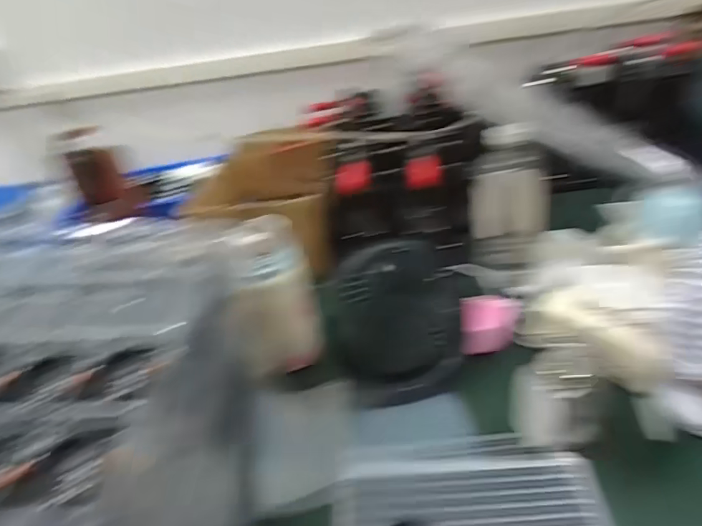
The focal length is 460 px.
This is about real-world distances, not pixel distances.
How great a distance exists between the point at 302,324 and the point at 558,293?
1.054 ft

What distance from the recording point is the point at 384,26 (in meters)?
0.98

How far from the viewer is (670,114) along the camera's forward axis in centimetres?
80.9

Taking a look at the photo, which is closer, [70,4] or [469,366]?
[469,366]

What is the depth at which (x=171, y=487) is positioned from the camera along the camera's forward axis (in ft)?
1.06

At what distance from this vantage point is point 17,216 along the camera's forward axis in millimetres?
929

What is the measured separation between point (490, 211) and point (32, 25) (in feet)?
4.33

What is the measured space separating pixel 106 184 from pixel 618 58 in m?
0.99

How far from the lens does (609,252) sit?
58.8 centimetres

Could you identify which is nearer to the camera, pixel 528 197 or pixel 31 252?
pixel 31 252

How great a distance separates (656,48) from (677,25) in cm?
4.3

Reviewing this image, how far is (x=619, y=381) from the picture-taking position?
0.51 metres

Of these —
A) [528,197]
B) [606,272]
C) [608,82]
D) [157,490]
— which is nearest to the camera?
[157,490]

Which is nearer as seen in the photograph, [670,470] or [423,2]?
[670,470]

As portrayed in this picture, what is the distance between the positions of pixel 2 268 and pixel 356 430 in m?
0.39

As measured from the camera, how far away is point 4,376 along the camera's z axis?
331 millimetres

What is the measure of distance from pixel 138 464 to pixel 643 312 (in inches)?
19.28

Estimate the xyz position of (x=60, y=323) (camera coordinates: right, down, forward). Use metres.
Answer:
(-0.239, 0.050, 0.380)

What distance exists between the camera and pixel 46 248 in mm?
451

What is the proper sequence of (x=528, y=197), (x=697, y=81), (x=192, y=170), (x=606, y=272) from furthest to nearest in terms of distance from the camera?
(x=192, y=170) → (x=697, y=81) → (x=528, y=197) → (x=606, y=272)

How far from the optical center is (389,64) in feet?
3.32

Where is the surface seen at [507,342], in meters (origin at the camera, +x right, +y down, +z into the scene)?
(0.196, 0.100, 0.579)

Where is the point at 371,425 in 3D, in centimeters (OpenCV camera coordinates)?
(2.3, 18.1, 51.6)
